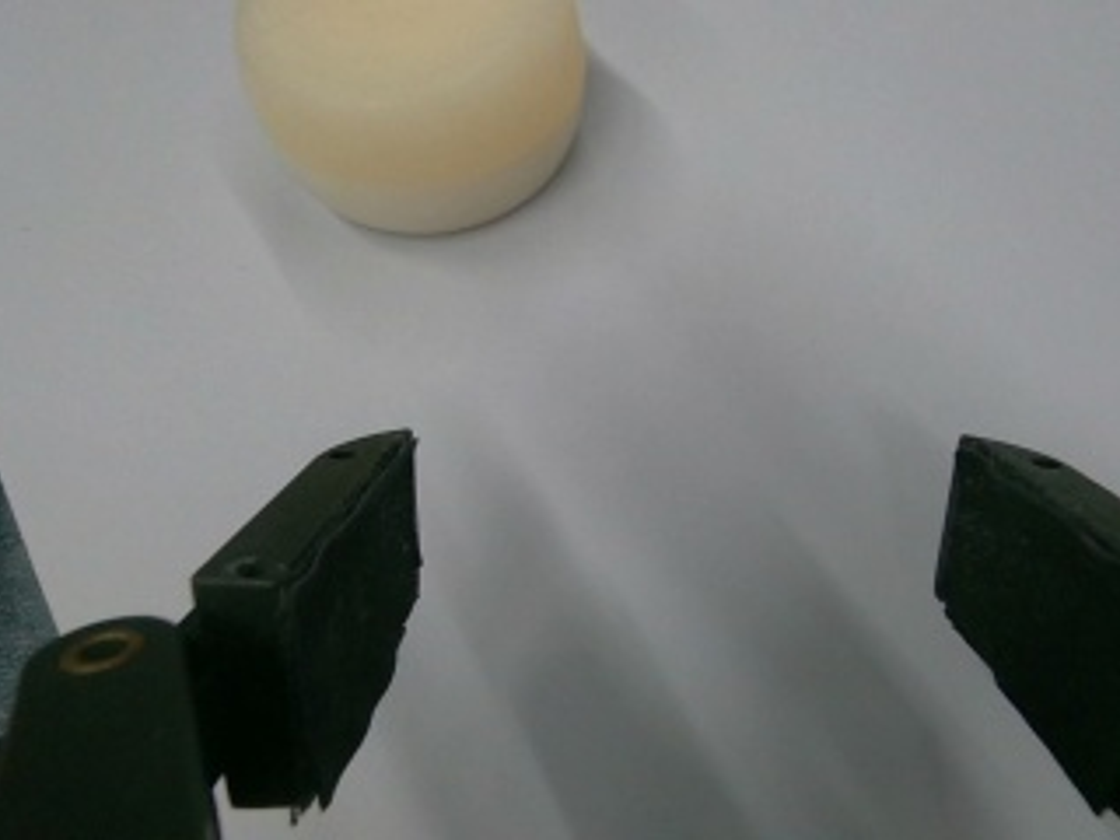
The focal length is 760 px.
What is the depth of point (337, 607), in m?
0.070
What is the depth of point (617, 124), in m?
0.168
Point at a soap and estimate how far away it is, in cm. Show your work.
Pixel: (418, 96)
Opposite edges: (260, 117), (579, 117)
Size in pixels = 579 - 260 = 319 px
Actual size: about 6.0 cm
Distance = focal length * actual size / size in pixels = 760 * 6.0 / 319 = 14.3 cm
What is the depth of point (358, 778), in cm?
11.4
